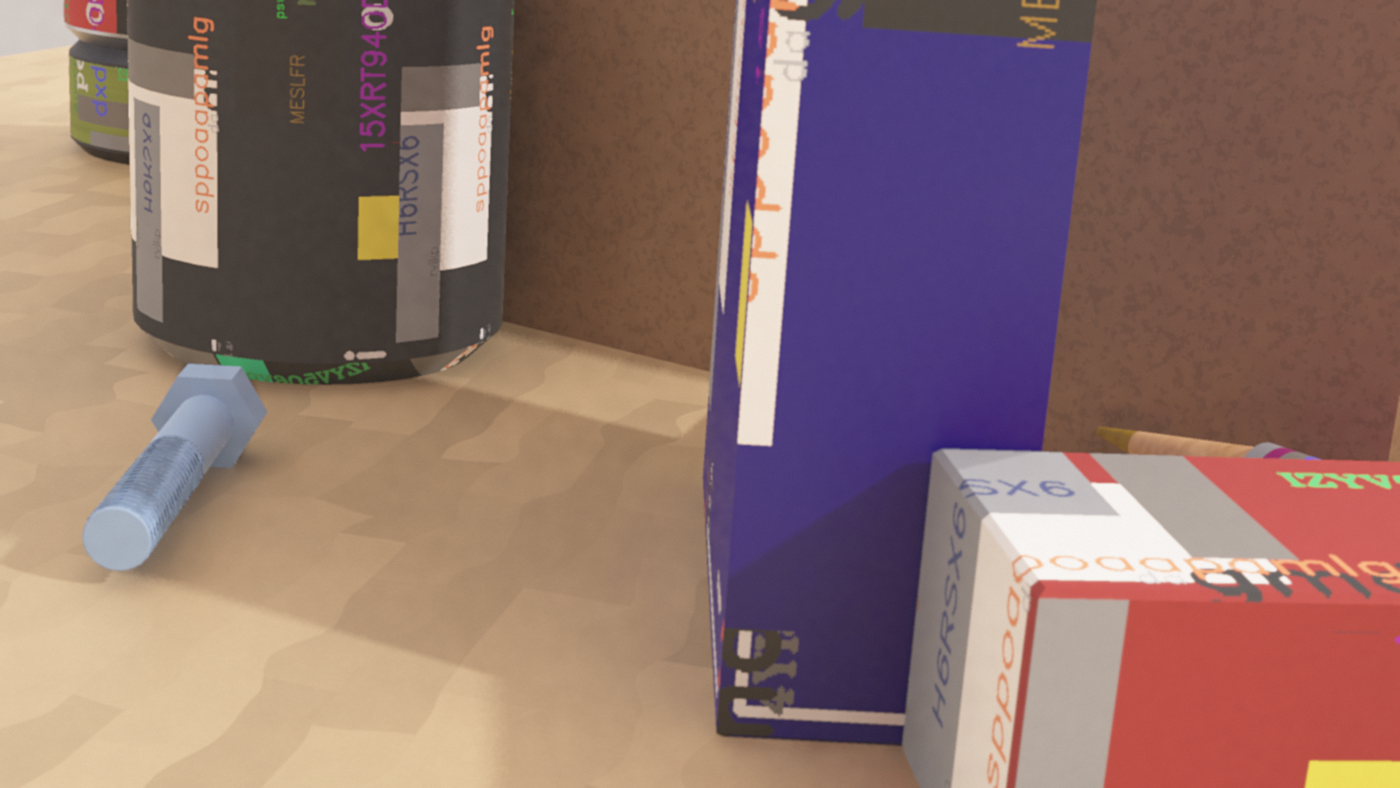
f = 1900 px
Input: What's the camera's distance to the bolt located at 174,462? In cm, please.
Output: 28.7 centimetres
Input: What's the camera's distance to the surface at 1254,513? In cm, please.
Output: 20.9 centimetres
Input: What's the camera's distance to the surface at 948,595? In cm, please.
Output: 21.6 centimetres
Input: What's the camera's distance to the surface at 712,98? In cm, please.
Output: 38.7 centimetres
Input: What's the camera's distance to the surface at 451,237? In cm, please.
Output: 37.2 centimetres
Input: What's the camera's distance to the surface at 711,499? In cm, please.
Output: 29.0 centimetres
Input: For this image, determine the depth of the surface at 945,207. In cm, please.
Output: 21.8 centimetres
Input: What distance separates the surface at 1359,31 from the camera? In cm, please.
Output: 31.3 centimetres
